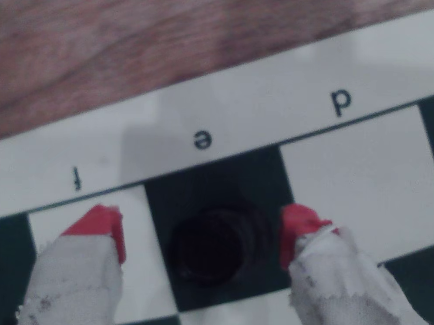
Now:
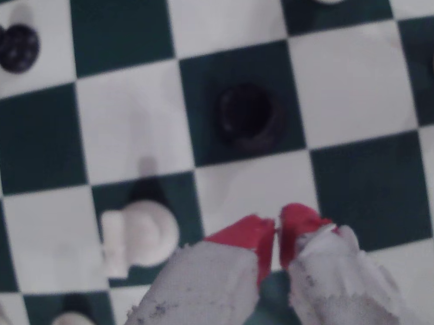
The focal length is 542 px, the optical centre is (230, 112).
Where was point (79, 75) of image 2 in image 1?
out of view
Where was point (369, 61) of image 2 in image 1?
out of view
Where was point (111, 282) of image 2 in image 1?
out of view
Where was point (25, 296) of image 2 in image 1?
out of view
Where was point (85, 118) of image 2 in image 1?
out of view
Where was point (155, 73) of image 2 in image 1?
out of view
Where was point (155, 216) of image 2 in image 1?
out of view
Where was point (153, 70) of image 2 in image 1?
out of view
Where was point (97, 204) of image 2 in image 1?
out of view
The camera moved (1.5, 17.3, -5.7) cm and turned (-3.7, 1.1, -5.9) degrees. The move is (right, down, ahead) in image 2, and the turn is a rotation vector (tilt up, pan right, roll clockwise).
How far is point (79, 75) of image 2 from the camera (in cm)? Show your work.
Match in image 1: out of view, so can't triangulate
Depth by eye ≈ 18.4 cm
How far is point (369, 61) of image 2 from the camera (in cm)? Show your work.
Match in image 1: out of view, so can't triangulate
Depth by eye ≈ 17.2 cm
